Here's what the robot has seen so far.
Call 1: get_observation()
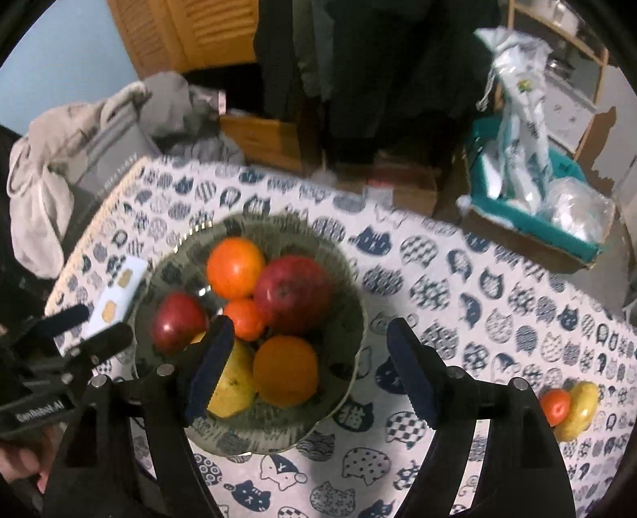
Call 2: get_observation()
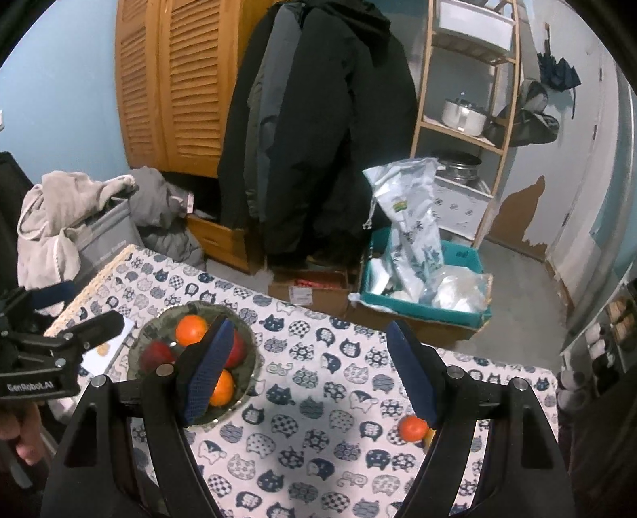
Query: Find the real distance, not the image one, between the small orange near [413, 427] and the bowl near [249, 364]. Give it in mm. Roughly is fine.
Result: 279
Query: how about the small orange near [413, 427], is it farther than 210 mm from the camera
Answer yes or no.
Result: Yes
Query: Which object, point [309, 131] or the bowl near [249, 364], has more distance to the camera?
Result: point [309, 131]
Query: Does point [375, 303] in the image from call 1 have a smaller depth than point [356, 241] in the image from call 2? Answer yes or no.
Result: Yes
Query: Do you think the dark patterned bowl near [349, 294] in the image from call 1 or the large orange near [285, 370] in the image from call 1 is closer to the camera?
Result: large orange
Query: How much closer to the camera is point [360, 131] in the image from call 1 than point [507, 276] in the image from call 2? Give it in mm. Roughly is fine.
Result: 743
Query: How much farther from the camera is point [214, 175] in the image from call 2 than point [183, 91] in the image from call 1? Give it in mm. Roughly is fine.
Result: 250
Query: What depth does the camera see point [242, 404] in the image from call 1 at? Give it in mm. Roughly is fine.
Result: 182
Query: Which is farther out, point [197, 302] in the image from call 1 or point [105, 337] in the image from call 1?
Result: point [197, 302] in the image from call 1
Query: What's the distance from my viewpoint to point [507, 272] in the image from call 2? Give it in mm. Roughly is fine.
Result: 1205
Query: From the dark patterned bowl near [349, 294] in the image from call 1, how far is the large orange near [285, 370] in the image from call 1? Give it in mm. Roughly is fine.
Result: 83
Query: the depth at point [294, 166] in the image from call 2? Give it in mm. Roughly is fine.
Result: 533
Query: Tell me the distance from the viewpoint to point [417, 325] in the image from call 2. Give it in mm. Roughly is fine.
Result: 570
